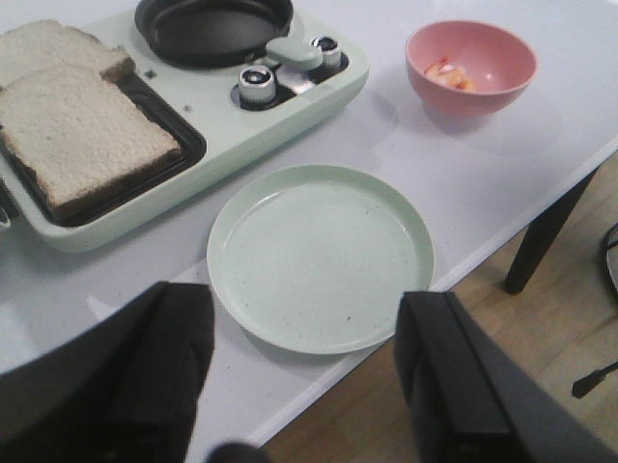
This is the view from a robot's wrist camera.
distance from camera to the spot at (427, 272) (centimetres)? approx. 37.9 cm
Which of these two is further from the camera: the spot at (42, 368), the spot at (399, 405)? the spot at (399, 405)
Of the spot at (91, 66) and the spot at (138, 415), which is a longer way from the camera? the spot at (91, 66)
